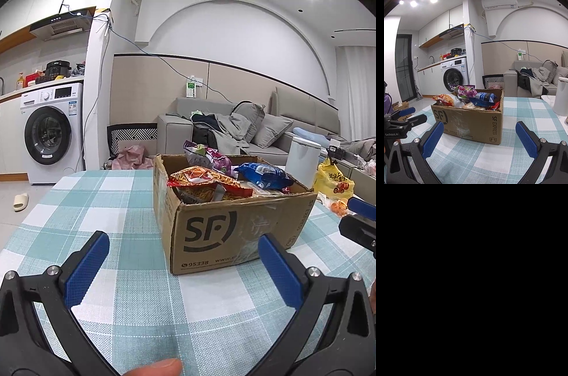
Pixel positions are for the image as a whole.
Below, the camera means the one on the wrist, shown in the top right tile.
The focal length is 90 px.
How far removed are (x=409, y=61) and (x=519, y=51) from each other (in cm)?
346.6

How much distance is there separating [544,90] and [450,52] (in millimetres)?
2803

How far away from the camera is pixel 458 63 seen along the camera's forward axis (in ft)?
5.740

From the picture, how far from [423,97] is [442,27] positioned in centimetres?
245.7

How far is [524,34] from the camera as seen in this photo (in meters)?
1.684

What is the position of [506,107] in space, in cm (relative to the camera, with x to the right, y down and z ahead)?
(14.5, 7.5, 39.7)

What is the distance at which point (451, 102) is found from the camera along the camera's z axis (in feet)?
0.758

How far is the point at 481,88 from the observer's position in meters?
2.123

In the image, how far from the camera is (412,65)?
237.7 centimetres

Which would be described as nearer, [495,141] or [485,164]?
[485,164]

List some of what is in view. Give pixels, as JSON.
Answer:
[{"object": "white bin", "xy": [564, 96]}]

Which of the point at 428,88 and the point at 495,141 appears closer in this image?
the point at 495,141

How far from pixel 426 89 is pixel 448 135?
9.281 ft

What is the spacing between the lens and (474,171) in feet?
0.419

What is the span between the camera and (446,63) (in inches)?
74.42

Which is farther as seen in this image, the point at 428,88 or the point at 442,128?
the point at 428,88

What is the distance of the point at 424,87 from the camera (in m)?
2.617

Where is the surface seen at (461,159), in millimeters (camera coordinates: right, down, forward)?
(-39, 162, 163)
